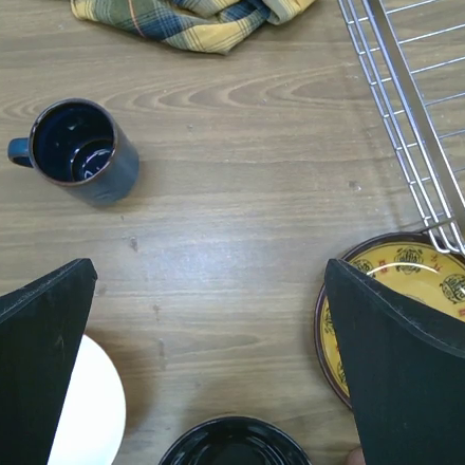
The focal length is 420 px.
Operator: Need to move the gripper away from the cloth at (196, 4) — which way sideways should it go?
Robot: Right.
Operator: To get to the cup, must the yellow plate at (459, 287) move right or left in the picture?
Robot: Left.
Operator: As the frame is displayed, does the yellow plate at (459, 287) sit down or up from the cup?
Robot: Down.
Operator: Horizontally, is the gripper to the left or right of the black bowl at (234, 439) in the frame?
Robot: Left.
Operator: in the photo, does the yellow plate at (459, 287) have to go down or up to get to the cloth at (196, 4)?
Robot: Up.
